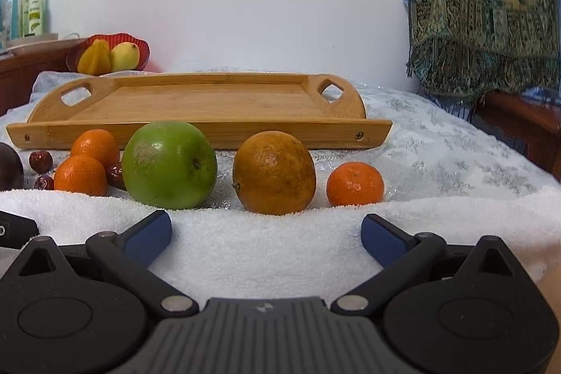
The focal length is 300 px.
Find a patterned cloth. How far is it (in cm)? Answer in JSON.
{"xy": [479, 20], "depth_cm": 60.8}
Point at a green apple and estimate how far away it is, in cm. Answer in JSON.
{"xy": [169, 166], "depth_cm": 15.6}
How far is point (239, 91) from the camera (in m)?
0.426
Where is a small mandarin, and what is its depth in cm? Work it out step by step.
Pixel: (355, 184)
Endpoints: (326, 184), (384, 182)
Size in pixels = sqrt((384 - 326)**2 + (184 - 182)**2) = 58 px
True size ~ 3.6 cm
Depth = focal length * true size / size in pixels = 300 * 3.6 / 58 = 18.6 cm
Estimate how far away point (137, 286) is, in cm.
6.1
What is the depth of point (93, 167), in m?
0.173
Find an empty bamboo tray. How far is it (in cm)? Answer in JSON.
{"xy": [216, 99], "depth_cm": 38.2}
